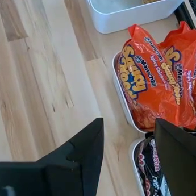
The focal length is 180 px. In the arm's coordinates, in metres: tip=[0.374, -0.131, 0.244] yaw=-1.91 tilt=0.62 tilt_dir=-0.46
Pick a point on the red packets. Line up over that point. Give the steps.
Red packets: pixel (167, 76)
Spot straight below the gripper: (106, 136)
Gap right in the picture ≈ 0.067 m
Gap up in the picture ≈ 0.069 m
Picture right, in the arm's axes = (cos(yaw), sin(yaw)) = (cos(-1.91), sin(-1.91)) = (-0.333, -0.943)
Picture up, in the arm's axes = (-sin(yaw), cos(yaw)) = (0.943, -0.333)
Move = gap right × picture right + gap up × picture up = 0.067 × (-0.333, -0.943) + 0.069 × (0.943, -0.333) = (0.043, -0.086) m
Target = tip + move = (0.374, -0.131) + (0.043, -0.086) = (0.417, -0.217) m
Length of the move = √(0.043² + (-0.086)²) = 0.096 m
Lined up already (within 0.02 m)? 0.096 ≥ 0.02, so no
